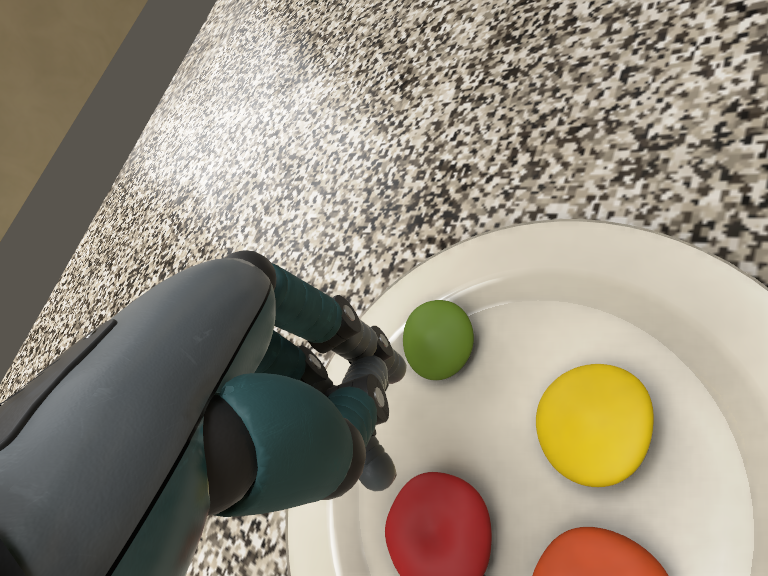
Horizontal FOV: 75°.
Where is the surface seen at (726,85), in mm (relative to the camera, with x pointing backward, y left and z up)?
(-261, -177, 105)

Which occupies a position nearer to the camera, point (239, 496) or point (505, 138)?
point (239, 496)

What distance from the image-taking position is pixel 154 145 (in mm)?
698

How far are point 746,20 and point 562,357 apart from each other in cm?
20.9

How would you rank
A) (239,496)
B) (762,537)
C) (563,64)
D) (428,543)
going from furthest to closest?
(563,64) → (428,543) → (762,537) → (239,496)

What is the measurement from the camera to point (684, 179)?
0.829 feet

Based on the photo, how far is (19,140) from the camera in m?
4.673

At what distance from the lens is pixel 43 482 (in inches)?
2.68

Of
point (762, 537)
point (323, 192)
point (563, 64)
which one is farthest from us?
point (323, 192)

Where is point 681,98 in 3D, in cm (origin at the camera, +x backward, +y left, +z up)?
(-27.3, -16.1, 10.2)

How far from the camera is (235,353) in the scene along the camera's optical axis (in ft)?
0.348

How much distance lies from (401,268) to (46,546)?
282 millimetres

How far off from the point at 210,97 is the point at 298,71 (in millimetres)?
175

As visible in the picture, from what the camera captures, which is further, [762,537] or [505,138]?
[505,138]

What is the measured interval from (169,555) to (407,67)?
427mm

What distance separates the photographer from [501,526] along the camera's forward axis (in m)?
0.227

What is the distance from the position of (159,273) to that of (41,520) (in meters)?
0.505

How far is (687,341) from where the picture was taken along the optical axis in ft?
0.695

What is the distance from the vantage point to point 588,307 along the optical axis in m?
0.247

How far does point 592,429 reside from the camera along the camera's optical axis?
20.7 centimetres

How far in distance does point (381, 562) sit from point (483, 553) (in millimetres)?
60

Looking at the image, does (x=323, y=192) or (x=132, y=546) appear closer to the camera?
(x=132, y=546)

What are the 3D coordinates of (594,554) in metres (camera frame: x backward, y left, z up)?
(-0.188, -0.079, -0.099)
